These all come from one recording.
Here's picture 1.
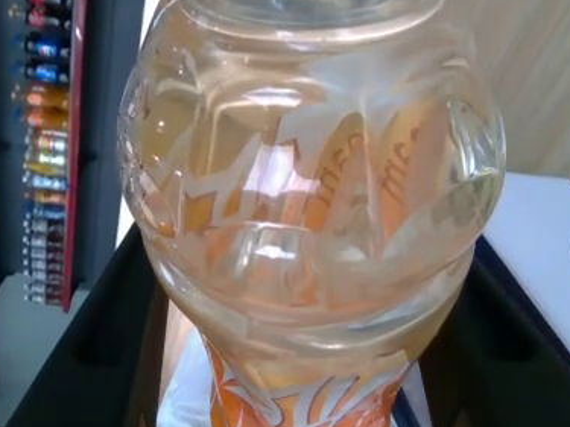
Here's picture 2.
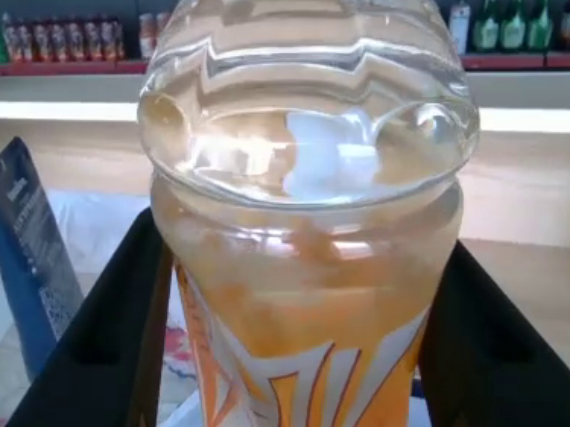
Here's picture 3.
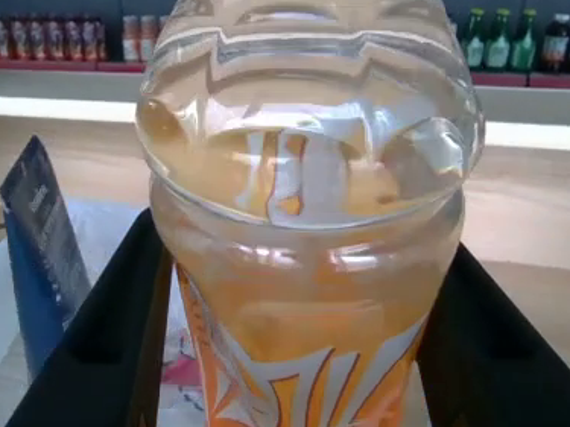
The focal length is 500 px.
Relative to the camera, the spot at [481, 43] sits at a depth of 168 cm.
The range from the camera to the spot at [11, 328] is 31 cm.
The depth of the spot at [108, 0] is 179 cm.
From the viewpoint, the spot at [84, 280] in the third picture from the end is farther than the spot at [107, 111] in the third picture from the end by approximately 38 cm.
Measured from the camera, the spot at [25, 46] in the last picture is 167 cm away.
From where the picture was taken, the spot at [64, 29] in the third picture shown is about 169 cm away.
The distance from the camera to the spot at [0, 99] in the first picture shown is 166 cm.
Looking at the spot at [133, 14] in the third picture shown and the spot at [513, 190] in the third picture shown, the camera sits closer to the spot at [513, 190] in the third picture shown.
